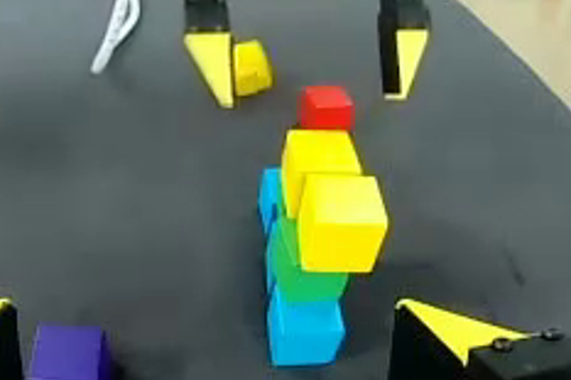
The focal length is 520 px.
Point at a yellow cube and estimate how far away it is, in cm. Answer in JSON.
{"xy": [341, 224], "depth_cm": 19.2}
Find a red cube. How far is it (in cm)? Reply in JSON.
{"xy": [324, 106], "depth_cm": 37.5}
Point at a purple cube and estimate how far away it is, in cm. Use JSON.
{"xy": [69, 371], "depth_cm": 19.1}
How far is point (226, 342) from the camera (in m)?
0.242
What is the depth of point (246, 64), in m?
0.431
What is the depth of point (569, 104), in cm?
202.3
